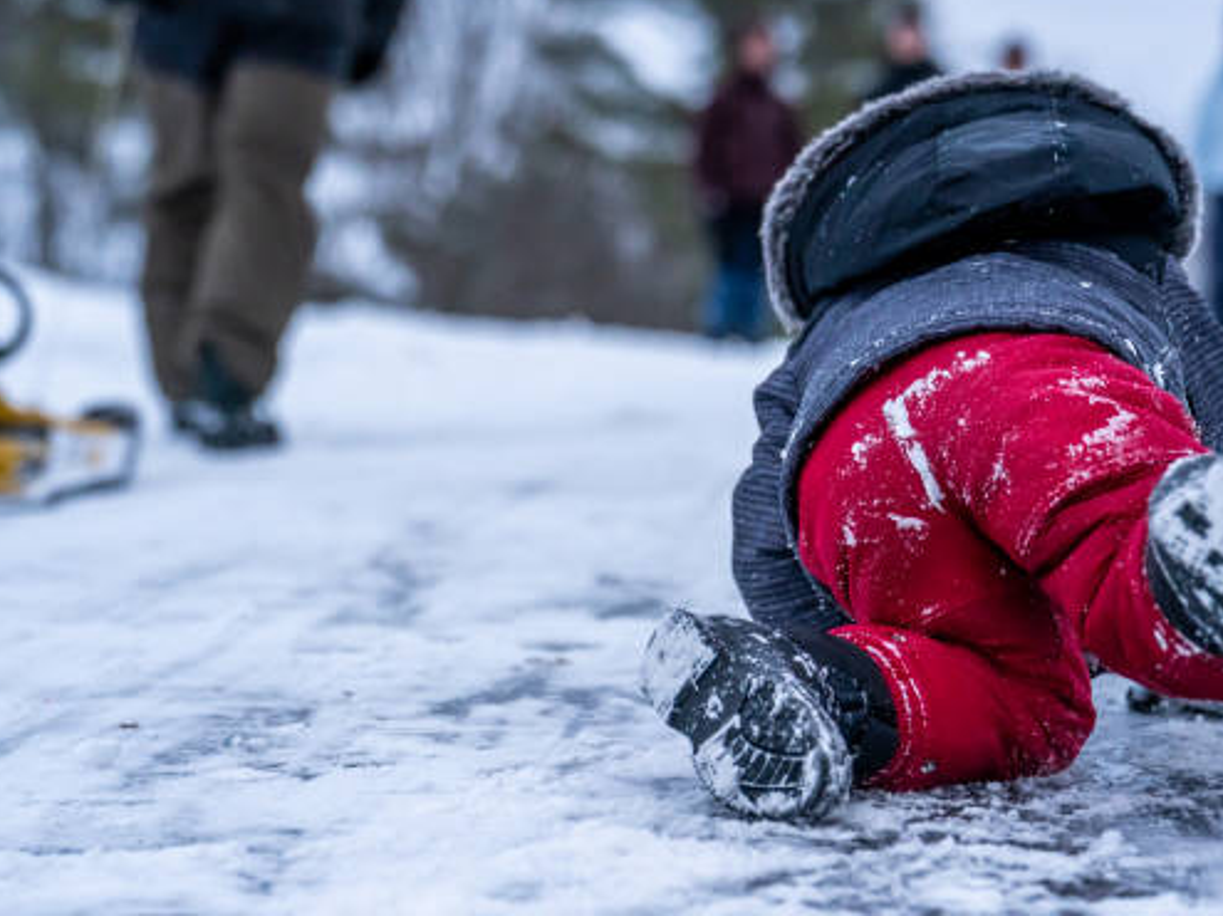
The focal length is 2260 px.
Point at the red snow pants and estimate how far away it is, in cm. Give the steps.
Location: (1001, 548)
Edges: (986, 335), (1016, 776)
Size in pixels = √((1016 − 986)² + (776 − 335)²) = 442 px
True size ≈ 24.5 cm
Distance from the camera = focal length × true size ÷ size in pixels = 2260 × 24.5 ÷ 442 = 125.3 cm
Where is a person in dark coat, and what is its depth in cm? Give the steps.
Location: (1006, 469)
Edges: (998, 773), (1013, 75)
Size in pixels = √((1013 − 998)² + (773 − 75)²) = 698 px
True size ≈ 39.3 cm
Distance from the camera = focal length × true size ÷ size in pixels = 2260 × 39.3 ÷ 698 = 127.2 cm
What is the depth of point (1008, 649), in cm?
125.6
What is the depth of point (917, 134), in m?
1.456
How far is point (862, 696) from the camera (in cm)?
120.6
